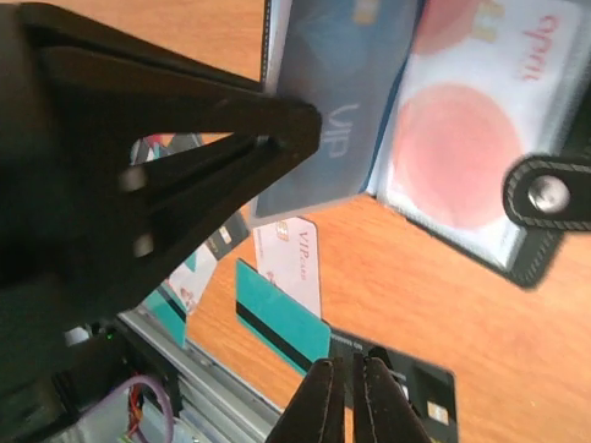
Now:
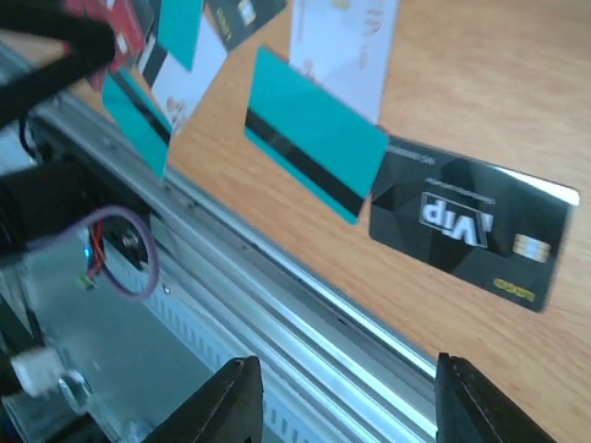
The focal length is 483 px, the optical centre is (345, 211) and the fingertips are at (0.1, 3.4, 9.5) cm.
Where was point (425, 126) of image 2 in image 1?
[351, 322]
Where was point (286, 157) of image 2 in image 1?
[268, 337]
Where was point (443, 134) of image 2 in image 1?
[363, 328]
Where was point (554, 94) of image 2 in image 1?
[423, 307]
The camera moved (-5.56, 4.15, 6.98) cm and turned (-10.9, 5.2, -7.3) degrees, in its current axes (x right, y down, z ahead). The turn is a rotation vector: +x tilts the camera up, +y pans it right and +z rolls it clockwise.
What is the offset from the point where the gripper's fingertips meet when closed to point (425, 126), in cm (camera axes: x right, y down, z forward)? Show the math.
In image 1: (351, 322)
Lens distortion: small
With the camera's turn undone = (351, 322) rotated by (10.9, -5.2, 7.3) degrees = (299, 226)
Shift in x = 299 - 425 = -126 px
Pixels from centre = 299 - 345 = -46 px
Depth = (focal length × move right - pixels from centre × move ahead) / shift = (483 × (-5.56) - (-46) × 6.98) / (-126) = (-2685.48 - (-321.08)) / (-126) = -2364.4 / (-126) = 18.8 cm
Right of the camera = (x - centre x) × depth / focal length = (425 - 345) × 18.8 / 483 = 3.1 cm
Down from the camera = (y - centre y) × depth / focal length = (126 - 211) × 18.8 / 483 = -3.3 cm
From the fingertips = (right, down, depth) - fingertips = (3.1, -3.3, 18.8) - (0.1, 3.4, 9.5) = (3.0, -6.7, 9.3) cm
If I closed now, would that point be between the fingertips? no
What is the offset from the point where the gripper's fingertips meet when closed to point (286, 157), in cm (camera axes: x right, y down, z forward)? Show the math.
In image 1: (268, 337)
Lens distortion: small
With the camera's turn undone = (268, 337) rotated by (10.9, -5.2, 7.3) degrees = (216, 231)
Shift in y = 231 - 157 = 74 px
Pixels from centre = 231 - 211 = 20 px
Depth = (focal length × move down - pixels from centre × move ahead) / shift = (483 × 4.15 - 20 × 6.98) / 74 = (2004.45 - 139.6) / 74 = 1864.85 / 74 = 25.2 cm
Right of the camera = (x - centre x) × depth / focal length = (286 - 345) × 25.2 / 483 = -3.1 cm
Down from the camera = (y - centre y) × depth / focal length = (157 - 211) × 25.2 / 483 = -2.8 cm
From the fingertips = (right, down, depth) - fingertips = (-3.1, -2.8, 25.2) - (0.1, 3.4, 9.5) = (-3.2, -6.2, 15.7) cm
If I closed now, would that point be between the fingertips? no
